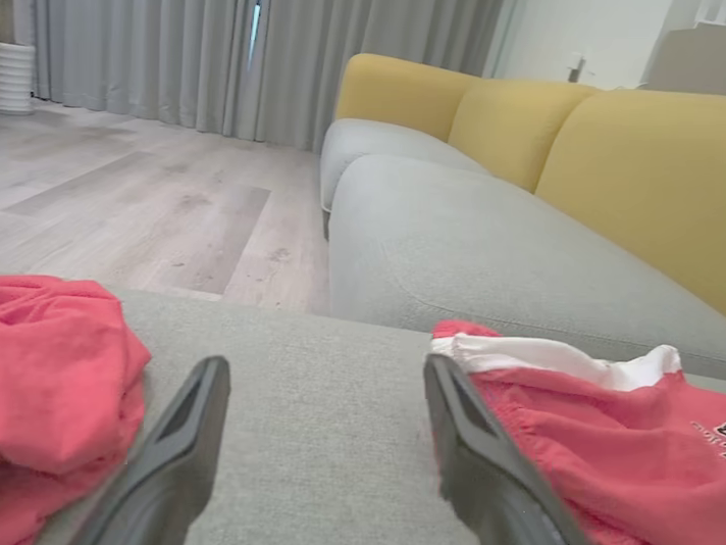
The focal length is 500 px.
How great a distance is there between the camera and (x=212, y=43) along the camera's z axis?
3.31 metres

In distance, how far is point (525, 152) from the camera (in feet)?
5.66

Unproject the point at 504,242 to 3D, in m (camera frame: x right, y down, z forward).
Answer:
(0.213, -0.043, 0.788)

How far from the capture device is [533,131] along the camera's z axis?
170.9 cm

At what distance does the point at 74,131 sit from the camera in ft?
8.64

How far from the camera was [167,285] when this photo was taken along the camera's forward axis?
3.946 feet

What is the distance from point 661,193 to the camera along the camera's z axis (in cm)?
107.6

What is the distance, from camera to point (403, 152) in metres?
1.74

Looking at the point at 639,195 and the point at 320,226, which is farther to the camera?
the point at 320,226

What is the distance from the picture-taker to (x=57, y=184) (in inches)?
68.45

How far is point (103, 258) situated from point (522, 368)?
1.27 m

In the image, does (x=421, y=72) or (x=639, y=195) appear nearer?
(x=639, y=195)

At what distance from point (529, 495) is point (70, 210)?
5.718 feet

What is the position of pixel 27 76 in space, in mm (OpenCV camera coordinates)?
(-1808, -1063, 2645)

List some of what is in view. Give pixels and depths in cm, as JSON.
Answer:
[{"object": "cushion", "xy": [323, 534], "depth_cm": 19.3}, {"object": "shorts", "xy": [670, 474], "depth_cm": 23.9}, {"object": "curtain", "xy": [333, 35], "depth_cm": 337.8}]

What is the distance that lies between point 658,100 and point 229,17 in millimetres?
2811

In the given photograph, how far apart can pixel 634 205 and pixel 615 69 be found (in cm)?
102.8

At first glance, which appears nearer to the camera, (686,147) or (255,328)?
(255,328)
